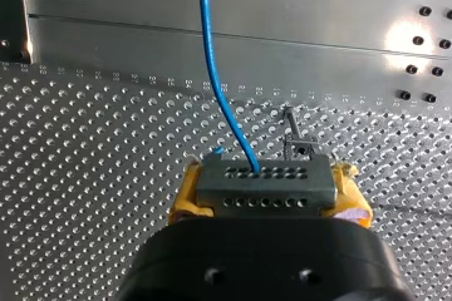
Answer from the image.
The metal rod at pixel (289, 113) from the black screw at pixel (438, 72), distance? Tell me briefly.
I get 6.8 inches.
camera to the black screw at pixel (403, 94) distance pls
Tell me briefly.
The depth is 16.9 inches.
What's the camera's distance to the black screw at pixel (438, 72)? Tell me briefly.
Approximately 16.7 inches.
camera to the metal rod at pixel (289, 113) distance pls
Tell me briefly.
Somewhere near 17.1 inches.
